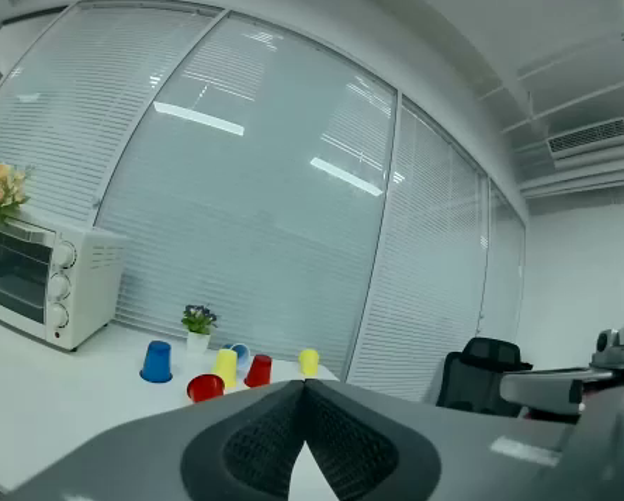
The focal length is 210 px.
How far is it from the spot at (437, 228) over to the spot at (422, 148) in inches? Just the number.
19.8
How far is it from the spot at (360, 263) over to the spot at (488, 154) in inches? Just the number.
70.6
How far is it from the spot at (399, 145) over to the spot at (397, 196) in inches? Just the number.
12.7
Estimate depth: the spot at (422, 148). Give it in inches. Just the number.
46.2
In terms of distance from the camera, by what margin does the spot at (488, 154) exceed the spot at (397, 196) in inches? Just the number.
20.3
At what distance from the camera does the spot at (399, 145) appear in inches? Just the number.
42.7
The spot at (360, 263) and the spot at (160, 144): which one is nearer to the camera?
spot at (160, 144)
